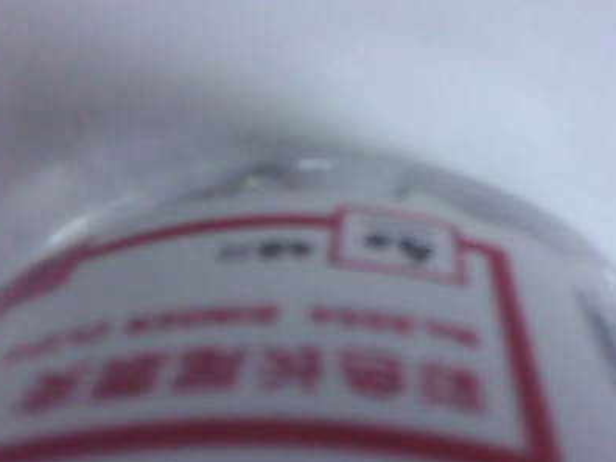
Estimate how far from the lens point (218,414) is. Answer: Approximately 7.4 centimeters
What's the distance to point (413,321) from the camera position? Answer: Approximately 8.1 centimeters
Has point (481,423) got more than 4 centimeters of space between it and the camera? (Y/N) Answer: Y
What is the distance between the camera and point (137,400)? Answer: Approximately 7.7 centimeters
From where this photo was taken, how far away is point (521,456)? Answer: Approximately 7.2 centimeters
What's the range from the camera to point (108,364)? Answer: Approximately 8.2 centimeters
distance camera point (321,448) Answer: Approximately 7.0 centimeters
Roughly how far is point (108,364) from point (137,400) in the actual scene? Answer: Approximately 0.7 centimeters
